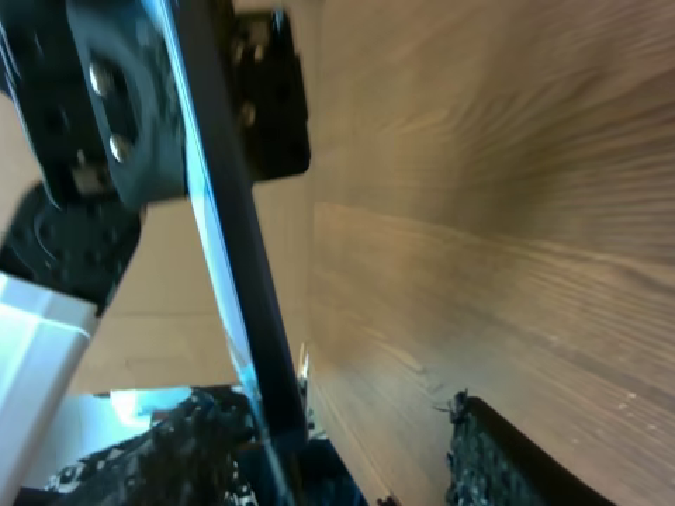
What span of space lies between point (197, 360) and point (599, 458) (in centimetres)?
74.5

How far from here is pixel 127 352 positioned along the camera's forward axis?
2.796 ft

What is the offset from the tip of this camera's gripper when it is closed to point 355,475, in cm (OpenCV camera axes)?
(2.6, 30.8, 60.5)

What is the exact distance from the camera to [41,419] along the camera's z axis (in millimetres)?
251

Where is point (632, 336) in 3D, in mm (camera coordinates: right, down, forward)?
(183, 52, 279)

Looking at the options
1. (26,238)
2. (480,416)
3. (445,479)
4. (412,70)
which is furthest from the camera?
(412,70)

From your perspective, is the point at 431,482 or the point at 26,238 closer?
the point at 26,238

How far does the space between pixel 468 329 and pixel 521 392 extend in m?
0.082

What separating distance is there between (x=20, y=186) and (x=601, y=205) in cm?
83.7

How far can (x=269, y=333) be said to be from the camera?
0.279ft

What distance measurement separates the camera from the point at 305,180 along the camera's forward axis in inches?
36.88

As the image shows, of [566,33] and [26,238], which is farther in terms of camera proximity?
[566,33]

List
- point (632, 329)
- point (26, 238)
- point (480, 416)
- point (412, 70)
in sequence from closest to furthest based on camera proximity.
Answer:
point (480, 416) → point (26, 238) → point (632, 329) → point (412, 70)

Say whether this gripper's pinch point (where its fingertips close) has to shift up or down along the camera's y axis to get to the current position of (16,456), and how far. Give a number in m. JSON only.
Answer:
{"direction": "down", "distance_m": 0.077}

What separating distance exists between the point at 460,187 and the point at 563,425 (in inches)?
9.01

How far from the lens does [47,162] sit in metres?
0.163

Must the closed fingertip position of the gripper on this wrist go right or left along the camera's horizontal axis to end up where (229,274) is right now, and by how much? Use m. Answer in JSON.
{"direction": "left", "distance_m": 0.021}

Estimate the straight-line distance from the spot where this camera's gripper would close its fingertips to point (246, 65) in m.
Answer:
0.135

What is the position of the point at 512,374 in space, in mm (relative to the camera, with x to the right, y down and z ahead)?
(147, 102, 380)

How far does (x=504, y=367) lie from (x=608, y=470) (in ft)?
0.360

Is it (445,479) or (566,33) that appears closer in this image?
(566,33)

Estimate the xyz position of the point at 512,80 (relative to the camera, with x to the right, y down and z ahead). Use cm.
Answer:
(14.7, -14.5, 37.8)

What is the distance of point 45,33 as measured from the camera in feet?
0.473

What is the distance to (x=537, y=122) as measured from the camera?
13.89 inches

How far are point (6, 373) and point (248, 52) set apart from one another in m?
0.206

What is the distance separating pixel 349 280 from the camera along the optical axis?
72.8 centimetres

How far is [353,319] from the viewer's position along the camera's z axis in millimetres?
708
